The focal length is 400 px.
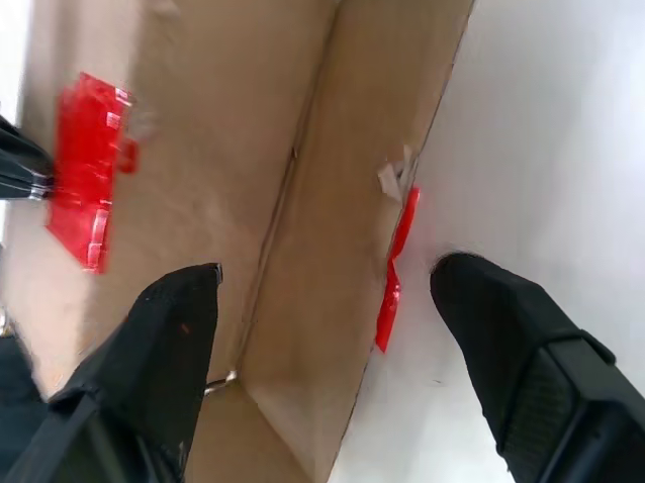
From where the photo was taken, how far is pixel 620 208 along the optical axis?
8.6cm

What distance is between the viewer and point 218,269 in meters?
0.093

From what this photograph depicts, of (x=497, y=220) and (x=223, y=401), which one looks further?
(x=223, y=401)

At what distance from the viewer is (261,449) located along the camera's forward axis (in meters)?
0.133

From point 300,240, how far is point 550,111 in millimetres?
78

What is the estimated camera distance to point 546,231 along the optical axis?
0.095m

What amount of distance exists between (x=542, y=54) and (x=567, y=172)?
2.9 centimetres

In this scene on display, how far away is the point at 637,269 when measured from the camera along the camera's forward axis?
0.085 metres

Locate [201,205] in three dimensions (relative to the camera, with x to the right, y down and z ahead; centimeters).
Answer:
(-3.7, -1.1, 12.2)

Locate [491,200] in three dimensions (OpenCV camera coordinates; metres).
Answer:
(0.043, -0.010, 0.100)

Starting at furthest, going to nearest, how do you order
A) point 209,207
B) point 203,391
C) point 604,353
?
point 209,207
point 203,391
point 604,353

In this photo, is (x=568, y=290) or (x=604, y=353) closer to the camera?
(x=604, y=353)

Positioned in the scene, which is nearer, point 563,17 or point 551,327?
point 551,327

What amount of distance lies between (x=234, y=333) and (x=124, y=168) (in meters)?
0.080

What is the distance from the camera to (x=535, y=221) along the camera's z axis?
9.6 cm

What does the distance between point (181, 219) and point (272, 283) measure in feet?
0.138

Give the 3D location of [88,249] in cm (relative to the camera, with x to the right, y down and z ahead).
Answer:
(-5.5, 0.2, 9.3)

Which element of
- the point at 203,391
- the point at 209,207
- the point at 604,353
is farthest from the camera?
the point at 209,207

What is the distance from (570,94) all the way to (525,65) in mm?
13

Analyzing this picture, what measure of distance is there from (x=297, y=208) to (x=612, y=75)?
0.090 meters

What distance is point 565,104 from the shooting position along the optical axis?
92 millimetres

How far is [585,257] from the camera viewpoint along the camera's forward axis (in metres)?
0.091

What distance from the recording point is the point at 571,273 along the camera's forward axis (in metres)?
0.092
